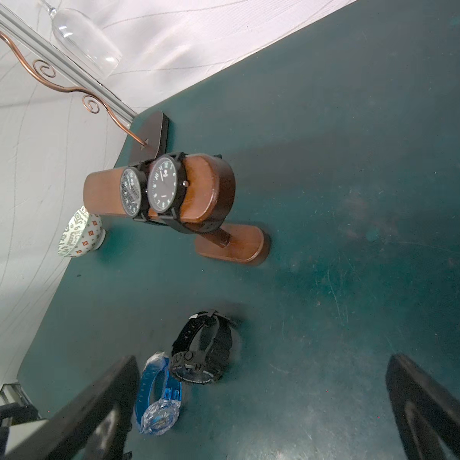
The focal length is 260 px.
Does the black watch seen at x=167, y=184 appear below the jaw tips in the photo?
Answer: No
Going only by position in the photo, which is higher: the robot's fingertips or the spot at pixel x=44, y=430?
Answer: The robot's fingertips
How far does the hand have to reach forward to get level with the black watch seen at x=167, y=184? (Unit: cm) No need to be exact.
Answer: 12 cm
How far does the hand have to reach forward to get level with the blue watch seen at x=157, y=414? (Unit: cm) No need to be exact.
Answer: 10 cm
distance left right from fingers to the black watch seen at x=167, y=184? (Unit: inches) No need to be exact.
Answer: 3 in to the left
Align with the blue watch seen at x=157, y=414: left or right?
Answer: Left
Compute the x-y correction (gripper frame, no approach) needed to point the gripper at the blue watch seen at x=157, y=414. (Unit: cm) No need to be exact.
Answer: 11 cm to the left, then 21 cm down
